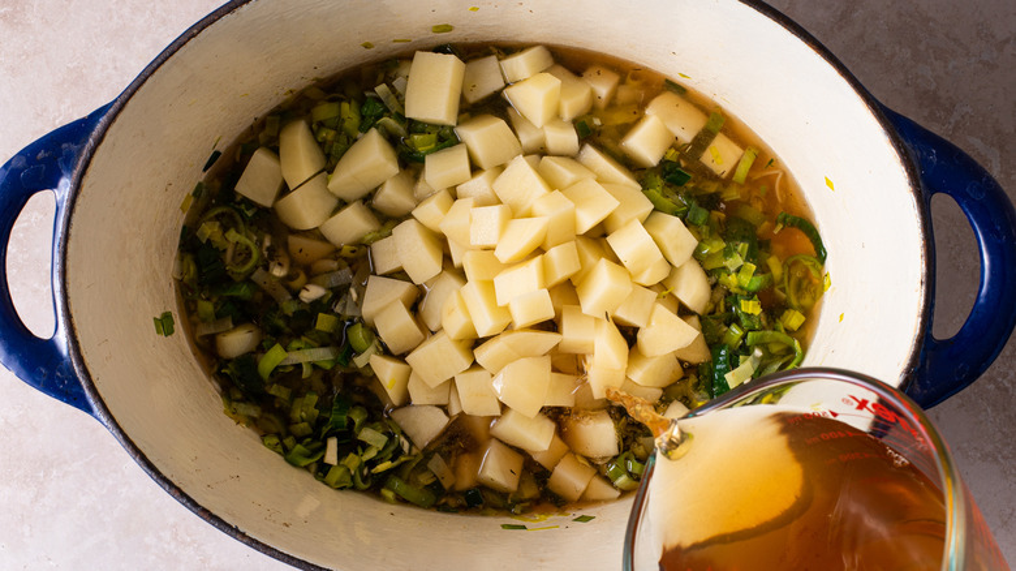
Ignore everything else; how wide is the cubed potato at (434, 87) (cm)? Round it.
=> 2 centimetres.
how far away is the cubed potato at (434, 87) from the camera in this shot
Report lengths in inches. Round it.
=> 14 inches.
